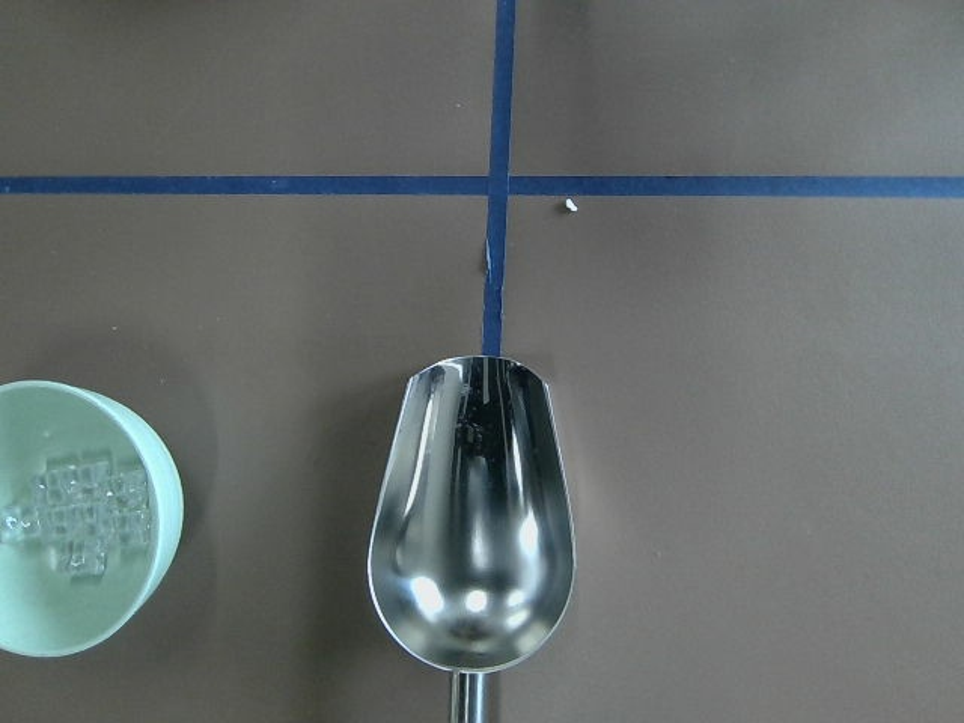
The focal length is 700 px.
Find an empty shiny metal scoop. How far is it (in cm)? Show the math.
Position in the image: (470, 514)
Opposite edges: (371, 539), (571, 539)
Size in pixels = 571 - 371 = 200 px
True size ≈ 9.6 cm
Distance from the camera = focal length × true size / size in pixels = 700 × 9.6 / 200 = 33.6 cm
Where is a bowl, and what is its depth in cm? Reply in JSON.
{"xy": [76, 544], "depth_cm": 38.2}
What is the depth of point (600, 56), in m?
0.355
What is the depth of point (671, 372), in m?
0.350
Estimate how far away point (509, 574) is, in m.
0.329
